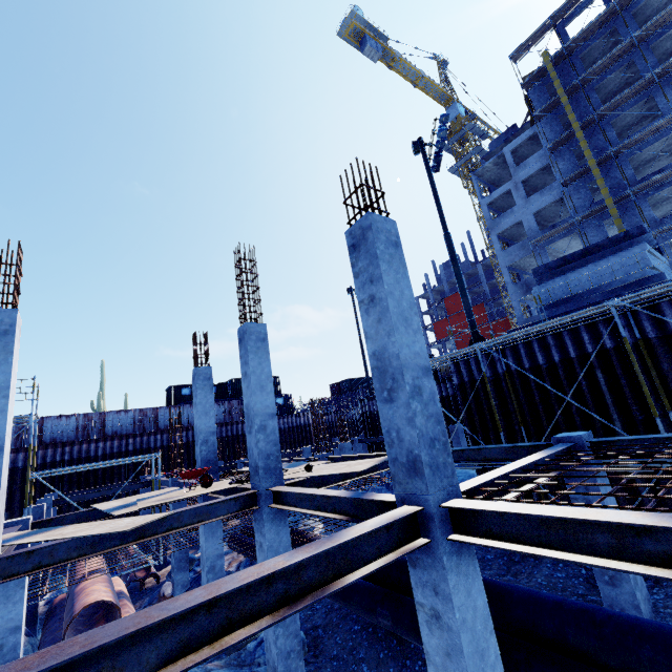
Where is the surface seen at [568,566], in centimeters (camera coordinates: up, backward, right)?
(-604, -881, 610)

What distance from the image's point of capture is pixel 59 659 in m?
2.07

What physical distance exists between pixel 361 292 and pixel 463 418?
438 inches

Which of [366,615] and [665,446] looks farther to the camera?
[366,615]

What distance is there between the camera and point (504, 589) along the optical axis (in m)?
5.82

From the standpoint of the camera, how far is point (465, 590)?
3.91 m

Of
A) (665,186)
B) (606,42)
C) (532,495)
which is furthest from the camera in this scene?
(606,42)

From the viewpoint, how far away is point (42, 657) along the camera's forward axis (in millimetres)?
2129

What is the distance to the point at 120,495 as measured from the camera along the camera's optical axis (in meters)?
25.8

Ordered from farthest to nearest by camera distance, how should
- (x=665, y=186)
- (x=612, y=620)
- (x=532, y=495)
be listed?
1. (x=665, y=186)
2. (x=532, y=495)
3. (x=612, y=620)

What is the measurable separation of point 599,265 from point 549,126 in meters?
29.6

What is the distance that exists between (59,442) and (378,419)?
25.7 m

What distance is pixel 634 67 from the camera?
30.1m

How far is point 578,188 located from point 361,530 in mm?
39287

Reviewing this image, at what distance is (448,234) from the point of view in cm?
1588

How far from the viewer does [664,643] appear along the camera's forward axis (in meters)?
4.16

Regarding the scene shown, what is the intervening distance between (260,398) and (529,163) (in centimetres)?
3982

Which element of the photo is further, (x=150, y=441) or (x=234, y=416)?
(x=234, y=416)

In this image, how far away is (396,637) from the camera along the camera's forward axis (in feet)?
27.7

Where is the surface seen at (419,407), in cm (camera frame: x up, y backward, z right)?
(-94, -441, 110)

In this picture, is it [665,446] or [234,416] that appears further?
[234,416]

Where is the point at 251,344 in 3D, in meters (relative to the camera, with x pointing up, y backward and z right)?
(-0.23, -8.79, -2.21)

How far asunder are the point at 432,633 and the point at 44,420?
3293cm
